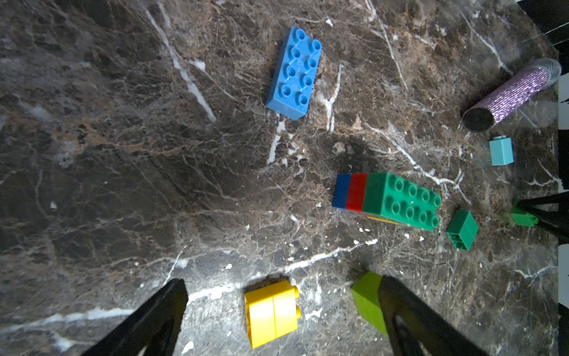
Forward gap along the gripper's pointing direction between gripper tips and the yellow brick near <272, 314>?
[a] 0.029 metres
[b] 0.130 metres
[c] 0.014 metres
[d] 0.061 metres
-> a
